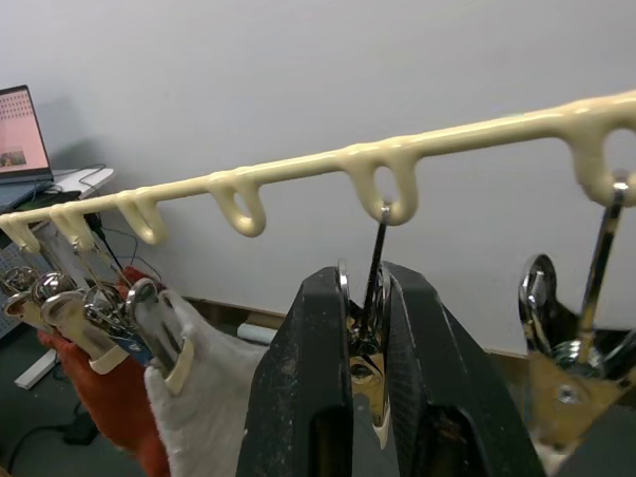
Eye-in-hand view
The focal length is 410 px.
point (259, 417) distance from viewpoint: 6.2 cm
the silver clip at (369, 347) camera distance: 9.7 cm
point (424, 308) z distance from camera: 7.8 cm
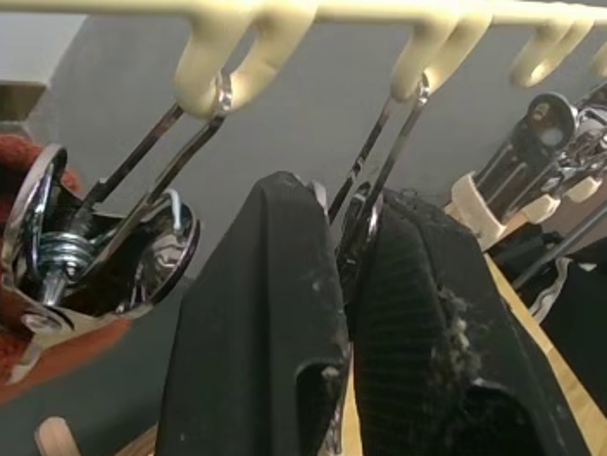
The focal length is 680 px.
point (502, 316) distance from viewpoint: 7.2 cm
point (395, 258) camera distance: 8.2 cm
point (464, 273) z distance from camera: 7.6 cm
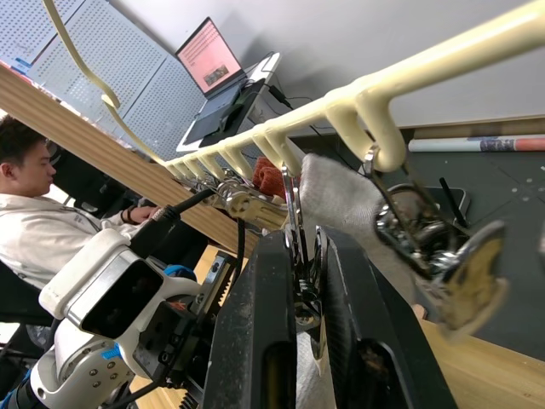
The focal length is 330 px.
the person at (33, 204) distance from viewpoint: 89.8 cm
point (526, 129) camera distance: 102.8 cm
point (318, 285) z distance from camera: 8.7 cm
